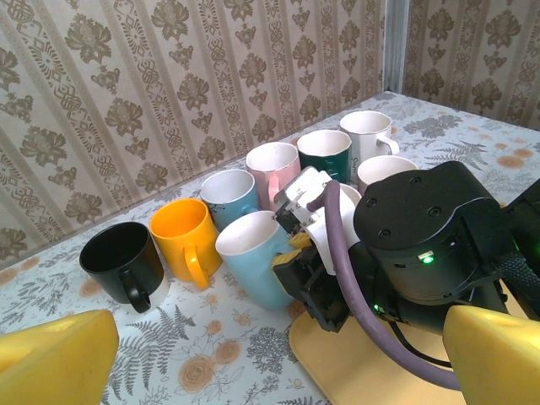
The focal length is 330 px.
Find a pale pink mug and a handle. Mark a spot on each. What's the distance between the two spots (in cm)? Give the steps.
Pale pink mug: at (272, 162), depth ~ 53.2 cm
Handle: at (137, 295), depth ~ 37.4 cm
Gap in the image plane ~ 23.1 cm
Depth gap = 53.2 - 37.4 = 15.8 cm
Distance = sqrt(gap in the image plane**2 + depth gap**2) = sqrt(23.1**2 + 15.8**2) = 28.0 cm
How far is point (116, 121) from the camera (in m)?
0.60
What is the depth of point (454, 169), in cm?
17.4
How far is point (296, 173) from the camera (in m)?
0.49
